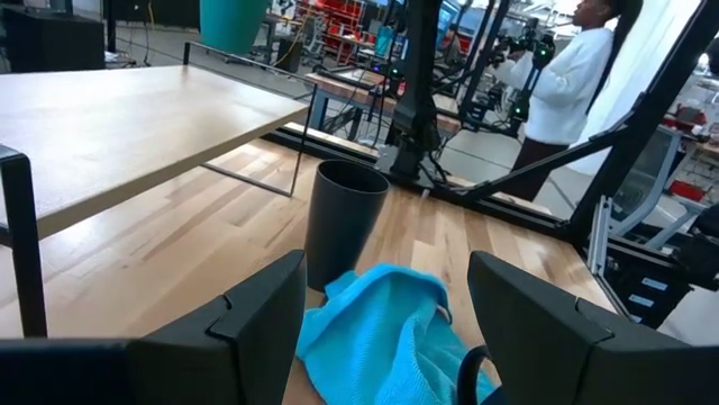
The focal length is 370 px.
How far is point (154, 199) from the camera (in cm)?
47.3
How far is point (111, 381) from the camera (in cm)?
3.5
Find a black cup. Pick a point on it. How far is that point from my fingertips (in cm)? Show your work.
Where the fingertips would meet: pixel (395, 269), depth ≈ 11.0 cm
Black cup: pixel (333, 243), depth ≈ 37.9 cm
Forward = object depth - fingertip depth = 37.9 - 11.0 = 26.9 cm
Right of the fingertips ≈ -4.0 cm
Down from the fingertips ≈ 2.0 cm
Distance = √(forward² + right² + down²) = √(26.9² + (-4.0)² + 2.0²) = 27.3 cm
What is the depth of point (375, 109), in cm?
182.6
